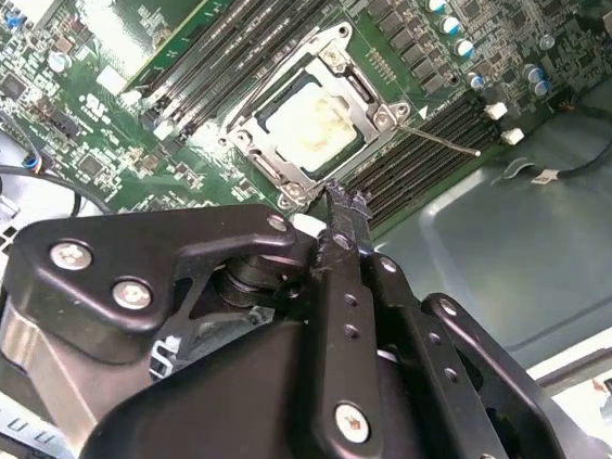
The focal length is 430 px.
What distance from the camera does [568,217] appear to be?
8.11 inches

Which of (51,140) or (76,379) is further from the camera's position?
(51,140)

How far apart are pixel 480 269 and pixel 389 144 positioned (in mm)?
93

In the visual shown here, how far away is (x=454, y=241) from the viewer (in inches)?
9.87

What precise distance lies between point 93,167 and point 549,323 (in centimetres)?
26.5

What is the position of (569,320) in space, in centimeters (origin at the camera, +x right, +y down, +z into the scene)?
(10.5, 3.6, 16.9)

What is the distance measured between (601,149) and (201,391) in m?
0.232

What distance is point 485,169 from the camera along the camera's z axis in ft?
0.891

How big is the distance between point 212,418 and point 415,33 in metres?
0.228

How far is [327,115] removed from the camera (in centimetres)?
24.8

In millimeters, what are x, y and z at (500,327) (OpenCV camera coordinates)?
(86, 43, 189)

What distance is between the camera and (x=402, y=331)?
9.5 cm

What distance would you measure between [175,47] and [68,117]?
0.292 ft

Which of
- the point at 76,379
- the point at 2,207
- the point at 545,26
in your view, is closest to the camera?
the point at 76,379

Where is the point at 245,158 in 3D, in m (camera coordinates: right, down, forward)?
(-0.037, -0.044, 0.269)

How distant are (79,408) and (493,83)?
0.838 ft

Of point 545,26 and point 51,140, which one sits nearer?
point 545,26

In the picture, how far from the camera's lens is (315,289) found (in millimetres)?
96

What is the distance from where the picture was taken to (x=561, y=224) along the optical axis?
8.12 inches

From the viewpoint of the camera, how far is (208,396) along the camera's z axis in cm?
6.3

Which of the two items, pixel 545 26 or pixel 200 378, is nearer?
pixel 200 378

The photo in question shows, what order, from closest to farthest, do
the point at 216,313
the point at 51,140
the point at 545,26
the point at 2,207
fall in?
the point at 216,313 < the point at 545,26 < the point at 51,140 < the point at 2,207

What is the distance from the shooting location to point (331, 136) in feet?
0.833
